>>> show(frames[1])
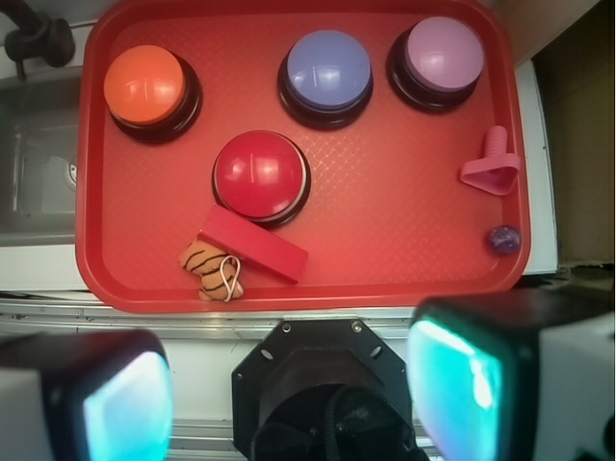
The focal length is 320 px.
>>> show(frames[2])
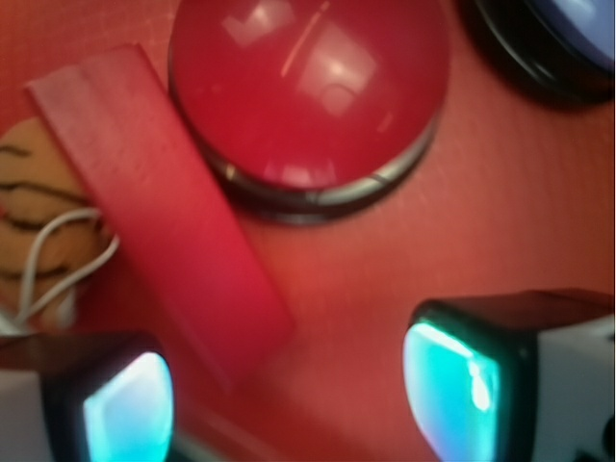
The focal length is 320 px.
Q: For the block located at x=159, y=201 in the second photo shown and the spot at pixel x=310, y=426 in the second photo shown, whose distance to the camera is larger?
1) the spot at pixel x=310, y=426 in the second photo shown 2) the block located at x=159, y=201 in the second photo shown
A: 1)
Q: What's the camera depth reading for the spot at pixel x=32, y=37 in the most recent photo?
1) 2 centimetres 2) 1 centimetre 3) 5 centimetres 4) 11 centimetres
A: 4)
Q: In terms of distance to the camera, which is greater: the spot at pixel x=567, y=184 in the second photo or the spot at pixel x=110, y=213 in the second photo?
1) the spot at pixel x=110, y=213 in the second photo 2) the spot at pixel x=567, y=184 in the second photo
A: 2)
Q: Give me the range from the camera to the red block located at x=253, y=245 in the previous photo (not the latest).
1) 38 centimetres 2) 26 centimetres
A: 2)
